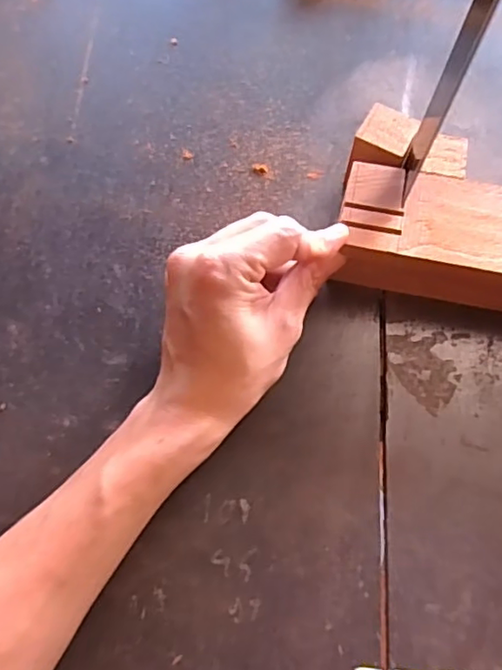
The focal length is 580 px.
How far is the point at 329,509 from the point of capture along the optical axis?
0.335 m

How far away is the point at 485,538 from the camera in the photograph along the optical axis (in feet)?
1.075

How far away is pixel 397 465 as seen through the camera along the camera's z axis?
1.119 feet

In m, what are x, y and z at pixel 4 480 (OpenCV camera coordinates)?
(-0.142, 0.084, 0.343)

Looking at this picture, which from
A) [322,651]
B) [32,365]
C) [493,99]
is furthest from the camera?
[493,99]

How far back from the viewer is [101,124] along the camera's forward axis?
1.342 feet

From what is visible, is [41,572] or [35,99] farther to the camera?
[35,99]

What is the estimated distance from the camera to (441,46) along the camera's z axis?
42.8 centimetres

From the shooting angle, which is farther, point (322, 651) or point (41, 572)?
point (322, 651)

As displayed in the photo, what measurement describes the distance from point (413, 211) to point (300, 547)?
0.200 metres

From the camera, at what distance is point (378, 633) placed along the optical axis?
317 millimetres

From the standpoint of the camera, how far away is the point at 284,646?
12.43 inches

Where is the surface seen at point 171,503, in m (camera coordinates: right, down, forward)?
(-0.045, 0.095, 0.336)

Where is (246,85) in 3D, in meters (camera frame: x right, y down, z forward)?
(-0.003, -0.182, 0.419)

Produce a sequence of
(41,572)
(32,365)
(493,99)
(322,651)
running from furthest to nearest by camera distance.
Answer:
(493,99), (32,365), (322,651), (41,572)

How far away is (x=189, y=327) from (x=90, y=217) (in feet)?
0.468

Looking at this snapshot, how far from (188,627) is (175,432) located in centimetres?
11.1

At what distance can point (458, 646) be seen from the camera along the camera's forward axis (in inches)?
12.41

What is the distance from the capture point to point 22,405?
35.5cm

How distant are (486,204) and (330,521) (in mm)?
201

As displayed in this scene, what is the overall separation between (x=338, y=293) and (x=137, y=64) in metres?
0.227

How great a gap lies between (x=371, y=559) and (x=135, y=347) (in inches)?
7.30
